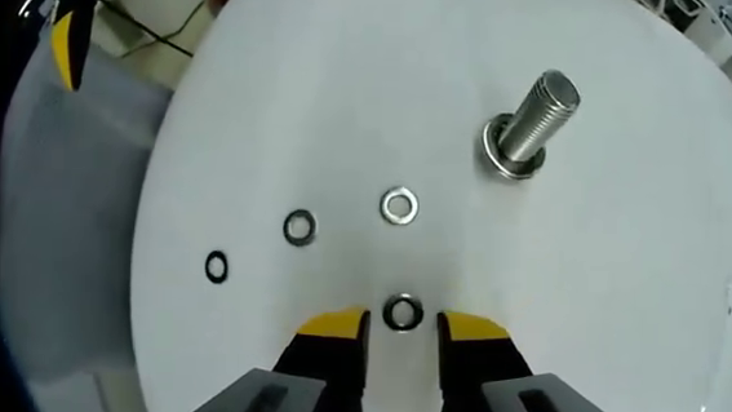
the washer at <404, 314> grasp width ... 2.0 cm
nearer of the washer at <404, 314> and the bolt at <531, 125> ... the bolt
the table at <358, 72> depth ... 16.2 cm
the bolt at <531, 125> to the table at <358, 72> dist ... 11.2 cm
